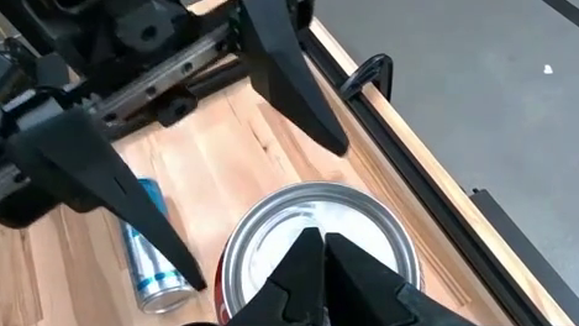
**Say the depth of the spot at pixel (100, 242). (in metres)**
0.449

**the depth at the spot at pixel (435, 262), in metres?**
0.387

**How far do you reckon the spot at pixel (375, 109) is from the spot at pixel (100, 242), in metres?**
0.351

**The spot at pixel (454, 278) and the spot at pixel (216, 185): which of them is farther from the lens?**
spot at pixel (216, 185)

